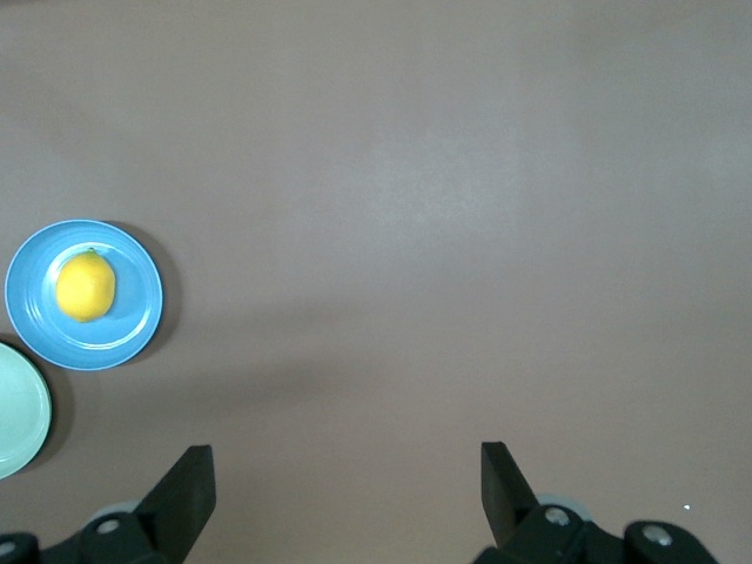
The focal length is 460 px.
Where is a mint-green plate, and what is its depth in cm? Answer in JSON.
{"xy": [25, 394], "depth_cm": 60.6}
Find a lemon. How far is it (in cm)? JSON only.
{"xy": [85, 290], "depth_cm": 54.8}
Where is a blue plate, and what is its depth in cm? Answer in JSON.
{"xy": [100, 343], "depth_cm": 60.7}
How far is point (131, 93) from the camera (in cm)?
59.0
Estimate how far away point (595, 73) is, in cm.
61.3
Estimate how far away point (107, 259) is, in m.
0.599
